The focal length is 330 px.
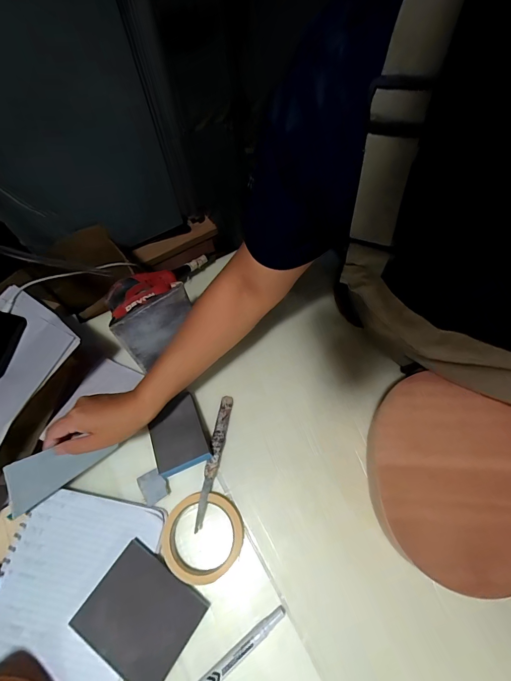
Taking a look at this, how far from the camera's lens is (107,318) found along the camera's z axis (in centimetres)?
57.5

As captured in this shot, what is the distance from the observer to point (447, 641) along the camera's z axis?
411mm

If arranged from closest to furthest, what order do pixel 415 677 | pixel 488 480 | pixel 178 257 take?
pixel 488 480 → pixel 415 677 → pixel 178 257

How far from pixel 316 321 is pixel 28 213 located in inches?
21.03

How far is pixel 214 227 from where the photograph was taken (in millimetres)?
832

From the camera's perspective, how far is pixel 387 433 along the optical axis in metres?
0.397

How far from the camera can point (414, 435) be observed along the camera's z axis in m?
0.389

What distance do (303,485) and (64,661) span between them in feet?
1.078

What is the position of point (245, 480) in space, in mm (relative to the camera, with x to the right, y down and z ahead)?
(-14, 191, 451)

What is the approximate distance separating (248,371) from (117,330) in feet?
0.654

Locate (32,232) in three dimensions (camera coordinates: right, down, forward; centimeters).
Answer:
(-42.6, -20.5, 62.7)

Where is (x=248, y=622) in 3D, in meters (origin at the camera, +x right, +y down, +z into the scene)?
(-0.008, 0.326, 0.381)

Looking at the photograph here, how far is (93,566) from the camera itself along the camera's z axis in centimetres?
40.0

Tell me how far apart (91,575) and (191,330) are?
319 millimetres

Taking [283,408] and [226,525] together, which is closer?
[226,525]

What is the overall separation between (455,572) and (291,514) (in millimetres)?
188

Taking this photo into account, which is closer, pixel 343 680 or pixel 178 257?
pixel 343 680

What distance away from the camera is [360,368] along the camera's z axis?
519mm

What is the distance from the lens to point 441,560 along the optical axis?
1.111ft

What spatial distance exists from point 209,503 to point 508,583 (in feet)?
1.071

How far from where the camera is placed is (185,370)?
404 mm

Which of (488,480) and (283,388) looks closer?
(488,480)

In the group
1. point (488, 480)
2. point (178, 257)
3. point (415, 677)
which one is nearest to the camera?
point (488, 480)
